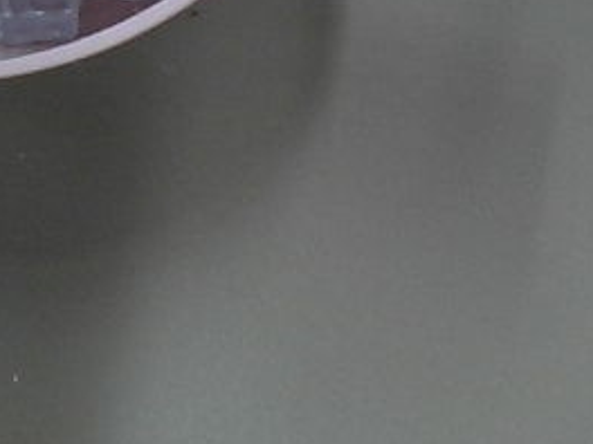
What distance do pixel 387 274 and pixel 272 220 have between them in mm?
40

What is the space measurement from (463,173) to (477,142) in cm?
1.1

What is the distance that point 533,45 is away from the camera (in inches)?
12.79

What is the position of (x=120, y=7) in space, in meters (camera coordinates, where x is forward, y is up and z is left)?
(0.273, 0.056, 0.046)

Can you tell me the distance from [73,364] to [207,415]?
45 mm

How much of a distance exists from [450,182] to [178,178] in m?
0.086

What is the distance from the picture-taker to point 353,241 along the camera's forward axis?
0.328 meters

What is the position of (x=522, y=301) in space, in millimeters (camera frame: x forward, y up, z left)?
(327, -25, -72)

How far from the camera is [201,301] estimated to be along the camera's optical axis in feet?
1.079

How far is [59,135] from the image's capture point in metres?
0.328

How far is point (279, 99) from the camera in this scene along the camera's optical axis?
1.071ft

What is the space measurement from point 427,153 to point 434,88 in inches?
0.81

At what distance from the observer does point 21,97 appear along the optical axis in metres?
0.328

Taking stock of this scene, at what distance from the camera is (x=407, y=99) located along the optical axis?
32.6 cm

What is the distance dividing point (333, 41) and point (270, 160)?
4.2 cm

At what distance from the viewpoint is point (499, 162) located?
0.326 m

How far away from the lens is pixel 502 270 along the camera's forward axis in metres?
0.327

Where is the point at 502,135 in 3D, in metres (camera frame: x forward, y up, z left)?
(0.326, 0.027, -0.065)
